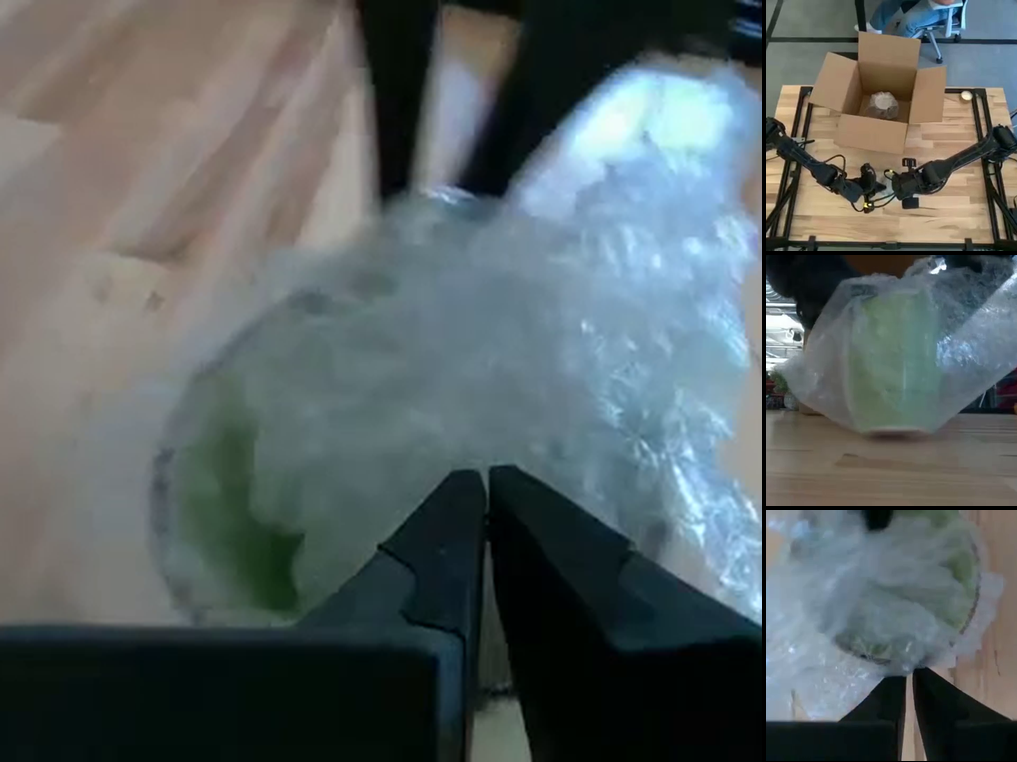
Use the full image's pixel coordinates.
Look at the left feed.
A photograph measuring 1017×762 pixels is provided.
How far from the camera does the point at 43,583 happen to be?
0.675ft

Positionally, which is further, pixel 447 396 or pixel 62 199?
pixel 62 199

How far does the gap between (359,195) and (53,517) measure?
0.651 feet

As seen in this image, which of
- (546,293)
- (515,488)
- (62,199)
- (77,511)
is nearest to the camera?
(515,488)

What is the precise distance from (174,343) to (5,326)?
0.063 metres

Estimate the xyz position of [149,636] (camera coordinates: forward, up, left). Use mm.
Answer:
(37, -14, 12)

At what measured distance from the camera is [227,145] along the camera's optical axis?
34.9 cm

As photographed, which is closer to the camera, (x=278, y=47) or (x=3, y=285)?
(x=3, y=285)

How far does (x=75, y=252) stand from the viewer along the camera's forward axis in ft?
0.958

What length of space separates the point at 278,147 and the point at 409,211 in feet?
0.764

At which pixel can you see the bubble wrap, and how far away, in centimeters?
(474, 433), 12.3 centimeters

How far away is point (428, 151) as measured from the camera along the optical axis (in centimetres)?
36.6

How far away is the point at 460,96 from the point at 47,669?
0.411 m

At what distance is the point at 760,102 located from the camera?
0.426 m

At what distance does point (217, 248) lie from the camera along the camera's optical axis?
11.88 inches

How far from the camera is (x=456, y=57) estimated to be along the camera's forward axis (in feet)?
1.395

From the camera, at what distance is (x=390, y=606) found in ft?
0.205

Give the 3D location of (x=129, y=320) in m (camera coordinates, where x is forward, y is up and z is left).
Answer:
(0.272, 0.023, 0.098)
